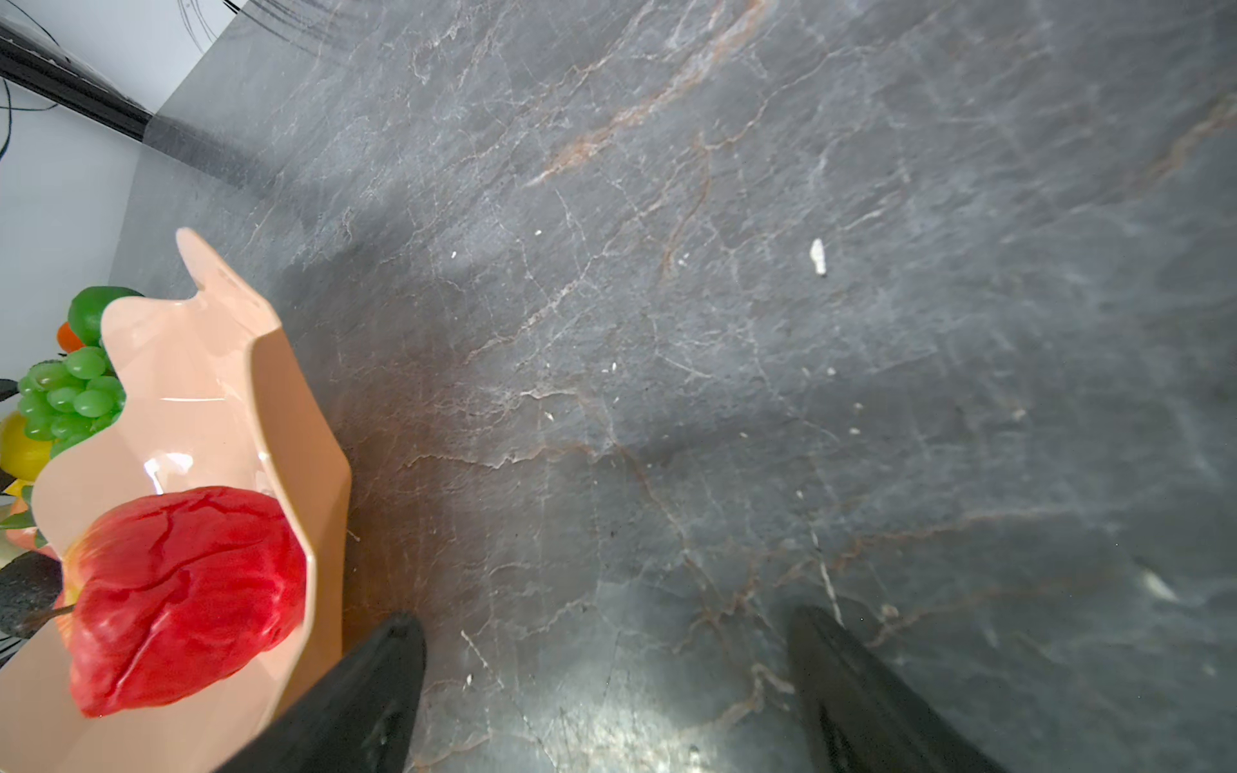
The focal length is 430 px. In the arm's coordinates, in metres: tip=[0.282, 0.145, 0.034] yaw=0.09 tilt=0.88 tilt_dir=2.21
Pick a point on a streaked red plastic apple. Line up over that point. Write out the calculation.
Streaked red plastic apple: pixel (187, 567)
Going straight down, the gripper lands at: (651, 606)
Error right in the image ≈ -0.146 m
Error up in the image ≈ 0.005 m
Image right, in the arm's axes = (cos(yaw), sin(yaw)) = (cos(0.09), sin(0.09)) = (0.996, 0.090)
Image up, in the arm's axes = (-sin(yaw), cos(yaw)) = (-0.090, 0.996)
Move = error right · image right + error up · image up = -0.146 · (0.996, 0.090) + 0.005 · (-0.090, 0.996) = (-0.146, -0.008) m
Goal = tip + move = (0.282, 0.145) + (-0.146, -0.008) = (0.136, 0.137) m
Distance to move = √((-0.146)² + (-0.008)²) = 0.146 m
Lined up before moving (within 0.02 m)? 0.146 ≥ 0.02, so no
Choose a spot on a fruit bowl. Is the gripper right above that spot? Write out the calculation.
Fruit bowl: pixel (221, 420)
Going straight down, the gripper lands at: (651, 606)
Error right in the image ≈ -0.230 m
Error up in the image ≈ 0.064 m
Image right, in the arm's axes = (cos(yaw), sin(yaw)) = (cos(0.09), sin(0.09)) = (0.996, 0.090)
Image up, in the arm's axes = (-sin(yaw), cos(yaw)) = (-0.090, 0.996)
Move = error right · image right + error up · image up = -0.230 · (0.996, 0.090) + 0.064 · (-0.090, 0.996) = (-0.235, 0.043) m
Goal = tip + move = (0.282, 0.145) + (-0.235, 0.043) = (0.047, 0.188) m
Distance to move = √((-0.235)² + 0.043²) = 0.239 m
Lined up (within 0.02 m)? 0.239 ≥ 0.02, so no
